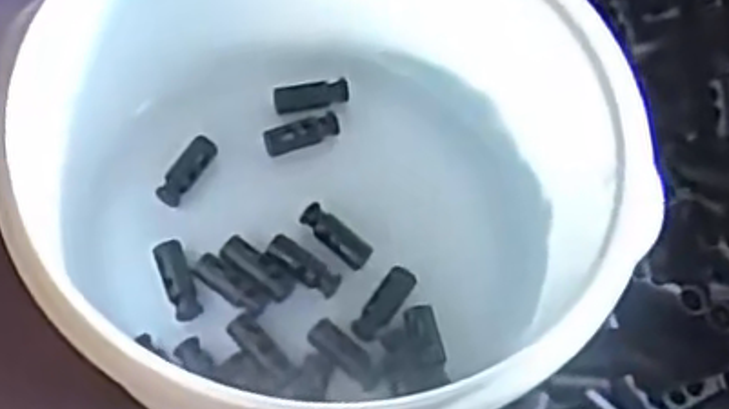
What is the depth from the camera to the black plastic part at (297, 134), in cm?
34.8
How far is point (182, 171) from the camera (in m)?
0.34
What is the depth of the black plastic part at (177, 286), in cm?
32.3
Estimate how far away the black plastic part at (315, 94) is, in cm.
35.5
